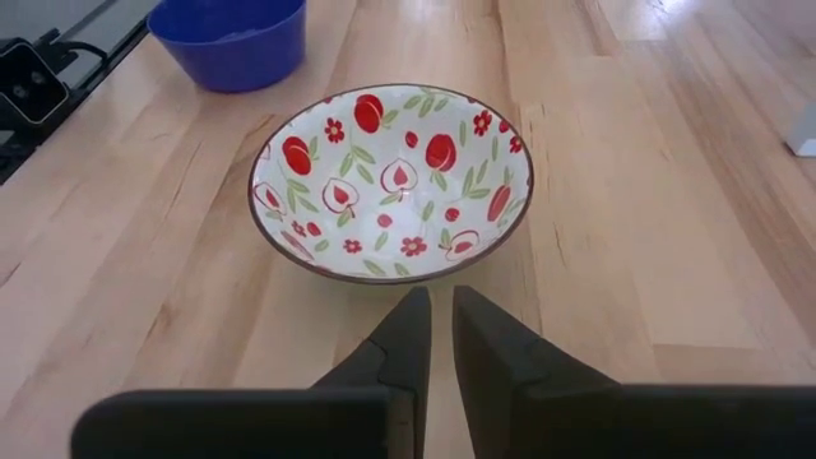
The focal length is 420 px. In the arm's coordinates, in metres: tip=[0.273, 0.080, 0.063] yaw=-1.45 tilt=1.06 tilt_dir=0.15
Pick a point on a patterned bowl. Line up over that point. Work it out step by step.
Patterned bowl: at (392, 177)
Where the gripper would land: (444, 404)
Error right in the image ≈ -0.021 m
Error up in the image ≈ 0.115 m
Image right, in the arm's axes = (cos(yaw), sin(yaw)) = (cos(-1.45), sin(-1.45)) = (0.121, -0.993)
Image up, in the arm's axes = (-sin(yaw), cos(yaw)) = (0.993, 0.121)
Move = error right × image right + error up × image up = -0.021 × (0.121, -0.993) + 0.115 × (0.993, 0.121) = (0.112, 0.035) m
Goal = tip + move = (0.273, 0.080) + (0.112, 0.035) = (0.385, 0.115) m
Length of the move = √(0.112² + 0.035²) = 0.117 m
Lined up before moving (within 0.02 m)? 0.117 ≥ 0.02, so no
